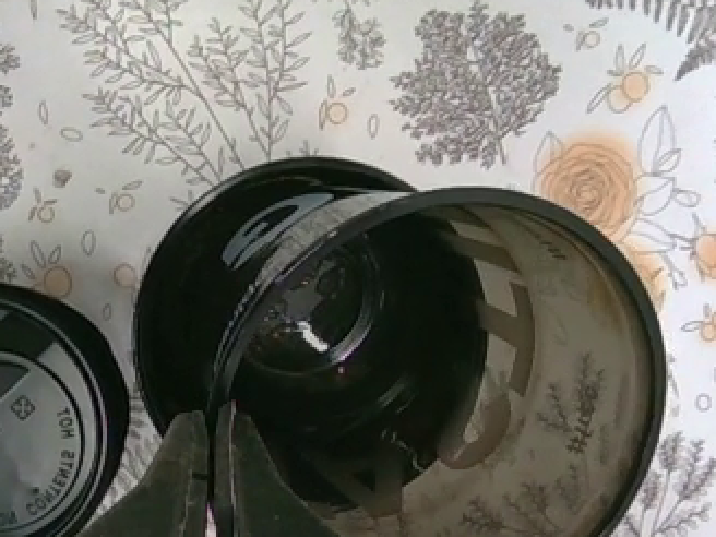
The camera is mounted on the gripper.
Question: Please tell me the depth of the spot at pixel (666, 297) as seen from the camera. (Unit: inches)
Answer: 14

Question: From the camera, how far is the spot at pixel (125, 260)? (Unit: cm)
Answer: 30

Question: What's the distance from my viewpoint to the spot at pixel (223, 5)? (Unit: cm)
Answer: 31

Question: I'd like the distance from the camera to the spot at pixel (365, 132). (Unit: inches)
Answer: 13

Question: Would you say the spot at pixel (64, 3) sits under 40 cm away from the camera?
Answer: Yep

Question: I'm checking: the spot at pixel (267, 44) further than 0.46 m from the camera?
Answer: Nope

